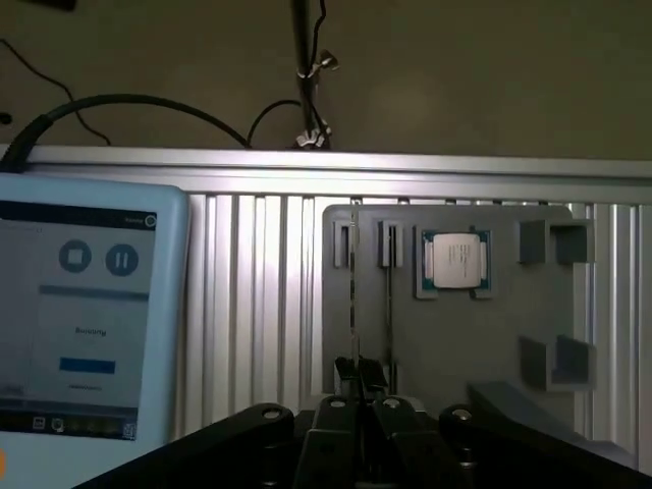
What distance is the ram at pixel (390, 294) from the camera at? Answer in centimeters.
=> ~32.3 cm
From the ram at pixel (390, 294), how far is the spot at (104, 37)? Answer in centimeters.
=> ~133.2 cm
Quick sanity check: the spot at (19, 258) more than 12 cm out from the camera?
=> yes
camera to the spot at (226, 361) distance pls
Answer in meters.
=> ~0.327 m
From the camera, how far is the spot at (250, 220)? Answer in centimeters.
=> ~33.1 cm
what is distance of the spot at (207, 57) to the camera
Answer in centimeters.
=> ~120.3 cm
